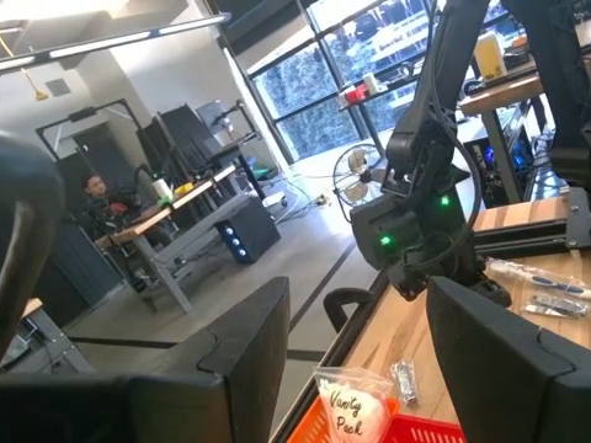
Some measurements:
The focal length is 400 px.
### Let me know the depth of the point at (168,135). A rough figure will do.
12 ft.

### Is the point at (282,273) farther from the camera than the point at (137,158), or is it the other way around?
The point at (137,158).

### Find the depth of the point at (161,229). A rough figure will do.
12 ft.

### Given 6.9 ft, is the point at (245,273) nearer the camera than that?
No.

### The point at (459,374) is less than 0.4 ft from camera, true?
Yes.

